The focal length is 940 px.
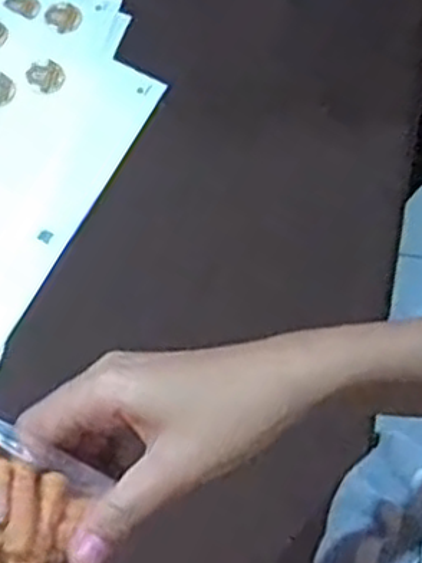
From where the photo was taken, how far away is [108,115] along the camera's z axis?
0.739 meters

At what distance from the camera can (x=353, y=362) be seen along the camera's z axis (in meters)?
0.392

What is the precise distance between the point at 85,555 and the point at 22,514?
28 mm

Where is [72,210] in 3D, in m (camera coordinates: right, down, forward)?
(-0.105, -0.054, 0.706)

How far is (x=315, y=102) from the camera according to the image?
76.0 cm

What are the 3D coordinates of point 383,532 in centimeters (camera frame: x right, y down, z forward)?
(9.0, 13.0, 50.7)

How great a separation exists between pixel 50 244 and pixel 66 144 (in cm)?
8.5

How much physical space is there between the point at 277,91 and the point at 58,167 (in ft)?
0.625

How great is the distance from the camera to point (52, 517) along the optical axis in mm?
371

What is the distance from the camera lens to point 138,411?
371mm

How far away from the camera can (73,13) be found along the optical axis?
2.517ft

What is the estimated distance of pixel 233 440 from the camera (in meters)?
0.372

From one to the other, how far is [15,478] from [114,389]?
5.1cm

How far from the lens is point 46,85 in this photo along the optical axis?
2.438ft

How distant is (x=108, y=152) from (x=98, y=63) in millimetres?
83

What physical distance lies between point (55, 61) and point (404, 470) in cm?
41.9

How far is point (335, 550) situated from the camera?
54.4cm

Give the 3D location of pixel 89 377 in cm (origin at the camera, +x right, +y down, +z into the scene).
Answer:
(-4.8, 3.8, 37.6)
